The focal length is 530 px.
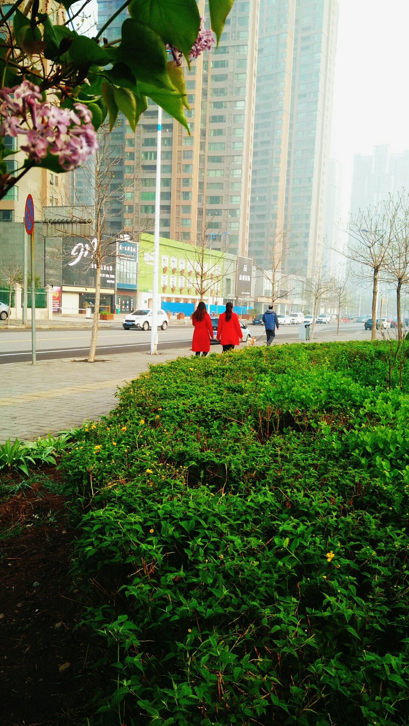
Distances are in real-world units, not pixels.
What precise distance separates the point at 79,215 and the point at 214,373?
4920cm

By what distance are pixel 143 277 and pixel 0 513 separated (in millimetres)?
58233

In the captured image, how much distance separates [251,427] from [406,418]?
1.15m

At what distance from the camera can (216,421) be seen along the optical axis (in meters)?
4.23

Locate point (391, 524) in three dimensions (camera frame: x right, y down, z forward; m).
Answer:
(0.81, 0.70, 2.33)

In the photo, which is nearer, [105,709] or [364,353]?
[105,709]

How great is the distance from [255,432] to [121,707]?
237 centimetres

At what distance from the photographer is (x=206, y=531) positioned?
224cm

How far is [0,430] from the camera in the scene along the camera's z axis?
6855 mm

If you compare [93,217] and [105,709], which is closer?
[105,709]

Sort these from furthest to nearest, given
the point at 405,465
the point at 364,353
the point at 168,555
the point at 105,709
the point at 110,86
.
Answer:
1. the point at 364,353
2. the point at 405,465
3. the point at 168,555
4. the point at 105,709
5. the point at 110,86

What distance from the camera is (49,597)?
9.95 ft

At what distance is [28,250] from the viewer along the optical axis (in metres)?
46.3

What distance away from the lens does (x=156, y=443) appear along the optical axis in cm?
350

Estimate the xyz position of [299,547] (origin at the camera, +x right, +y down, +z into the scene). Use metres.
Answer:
(0.39, 0.77, 2.21)

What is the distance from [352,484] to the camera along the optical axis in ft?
8.91

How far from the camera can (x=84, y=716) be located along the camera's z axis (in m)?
2.14

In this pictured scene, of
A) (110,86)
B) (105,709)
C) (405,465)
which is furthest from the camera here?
(405,465)

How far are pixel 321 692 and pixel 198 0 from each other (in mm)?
1725

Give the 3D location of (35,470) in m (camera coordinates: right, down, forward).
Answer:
(-1.55, 0.99, 4.91)

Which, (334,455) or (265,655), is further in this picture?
(334,455)

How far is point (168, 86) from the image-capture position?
86 cm

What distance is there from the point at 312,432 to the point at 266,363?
12.3 ft
